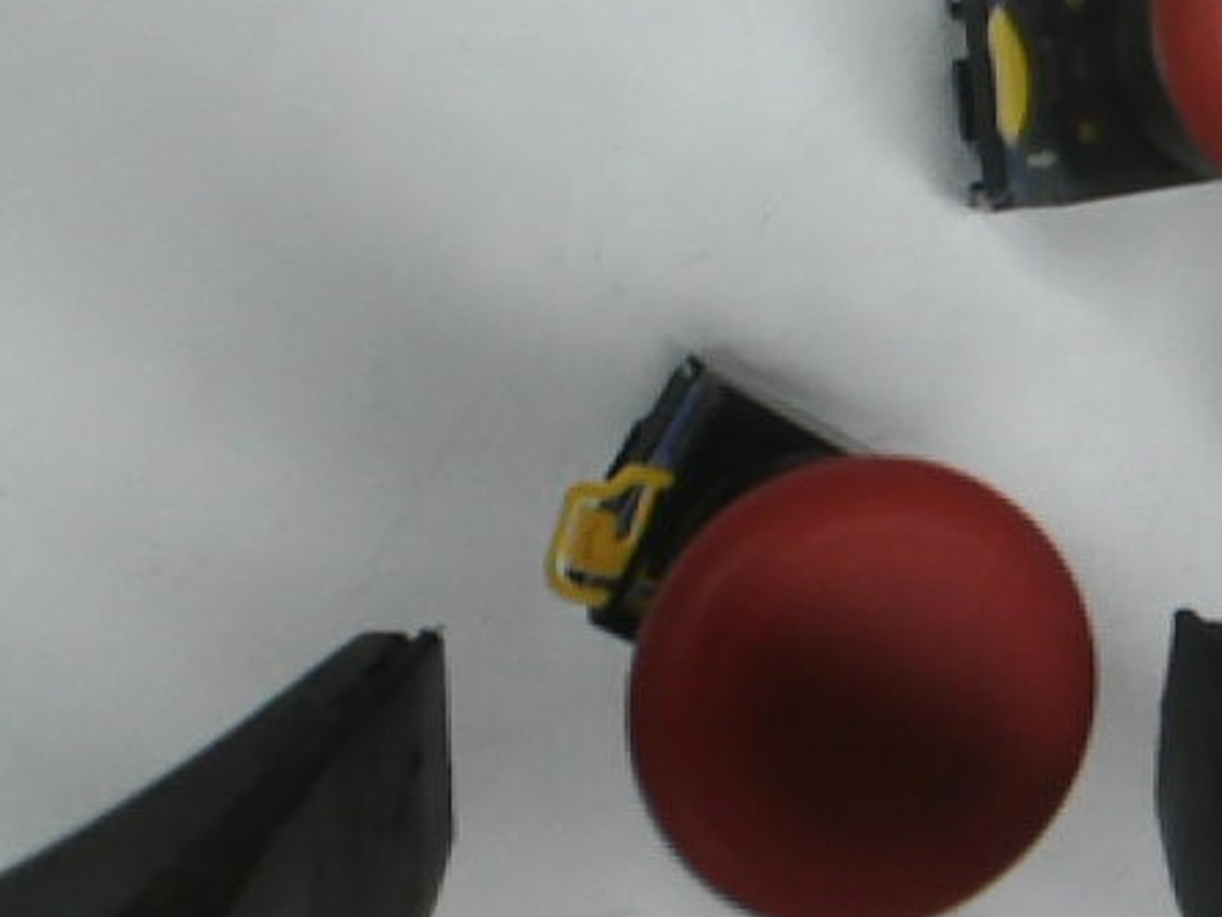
**Estimate the red button located at (860, 692)'s real width, not how big it looks in the image. Answer in m. Reply in plain English.**
The span of the red button located at (860, 692) from edge to edge is 0.037 m.

**Please tell me the depth of the bench located at (337, 218) as seen from the camera. Answer in m. Reply in plain English.**
The bench located at (337, 218) is at a depth of 0.169 m.

